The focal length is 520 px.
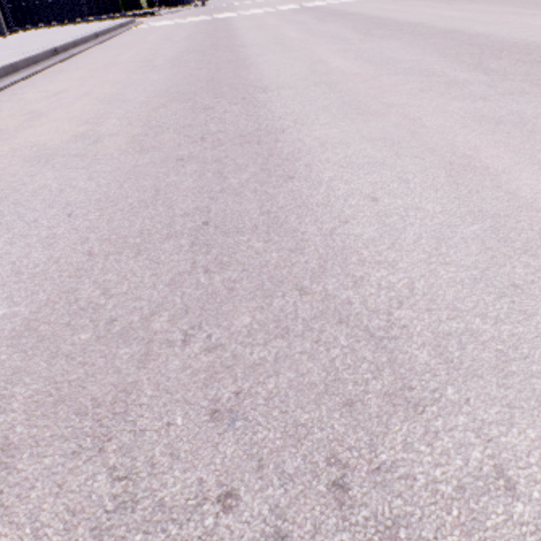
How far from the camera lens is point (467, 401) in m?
1.47

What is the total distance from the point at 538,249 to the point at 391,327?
817 millimetres

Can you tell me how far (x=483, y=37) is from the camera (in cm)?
757

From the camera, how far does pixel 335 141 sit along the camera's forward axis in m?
3.83

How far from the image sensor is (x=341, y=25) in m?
12.1

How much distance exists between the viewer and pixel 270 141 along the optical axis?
4.04 metres

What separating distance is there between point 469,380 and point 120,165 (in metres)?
3.19

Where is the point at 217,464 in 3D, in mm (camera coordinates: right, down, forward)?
(-139, 510, 1415)

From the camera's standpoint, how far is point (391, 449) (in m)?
1.37

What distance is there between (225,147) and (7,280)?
2.03 m

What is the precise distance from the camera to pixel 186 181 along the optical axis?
3.44 meters

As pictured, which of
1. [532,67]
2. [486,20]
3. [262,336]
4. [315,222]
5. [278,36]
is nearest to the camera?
[262,336]

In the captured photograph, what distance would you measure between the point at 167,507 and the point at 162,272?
1.23m

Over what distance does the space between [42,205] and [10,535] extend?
246 centimetres

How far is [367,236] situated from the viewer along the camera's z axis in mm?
2424

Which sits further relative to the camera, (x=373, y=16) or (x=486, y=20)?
(x=373, y=16)

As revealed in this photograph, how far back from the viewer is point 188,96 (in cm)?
620

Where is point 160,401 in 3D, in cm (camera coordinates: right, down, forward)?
(-34, 40, 165)

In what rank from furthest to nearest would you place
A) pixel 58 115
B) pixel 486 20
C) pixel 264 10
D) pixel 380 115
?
pixel 264 10, pixel 486 20, pixel 58 115, pixel 380 115

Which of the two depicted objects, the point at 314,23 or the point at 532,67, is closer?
the point at 532,67

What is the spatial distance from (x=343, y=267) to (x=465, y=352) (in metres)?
0.70

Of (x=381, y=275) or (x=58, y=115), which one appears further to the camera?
(x=58, y=115)

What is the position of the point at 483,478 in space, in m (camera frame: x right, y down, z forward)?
(0.52, 0.50, 1.26)
